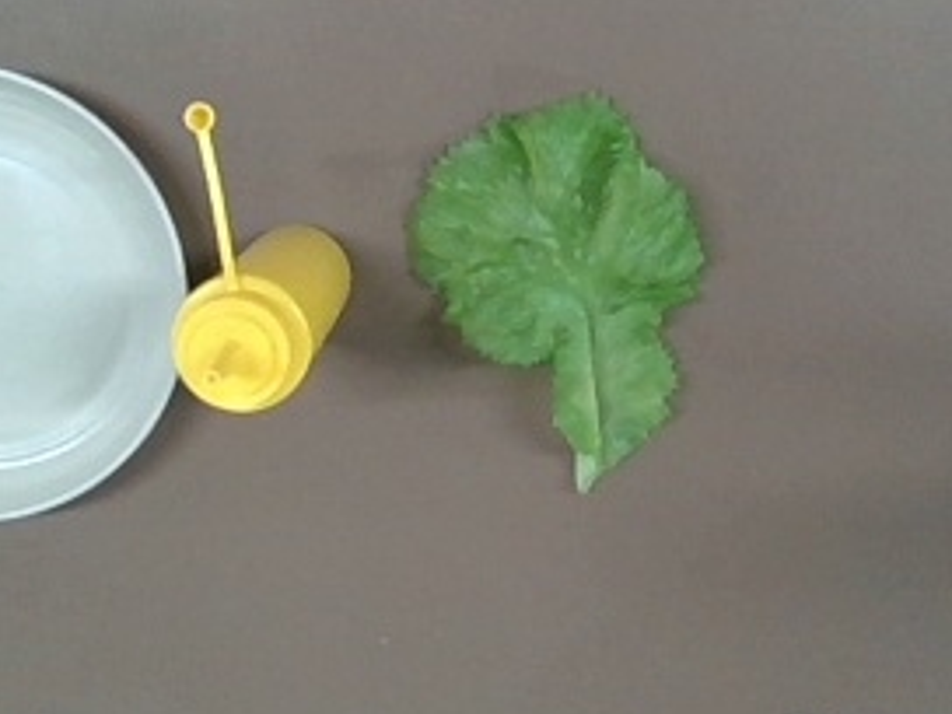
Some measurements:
### Spin the picture half a turn in its own plane. Which side of the yellow squeeze bottle seen at (253, 323) is the green lettuce leaf on then, right or left?
left

### From which side of the photo should a sideways-moving cover start so that the green lettuce leaf stays visible longer than the yellow squeeze bottle seen at (253, 323), left or right?
left

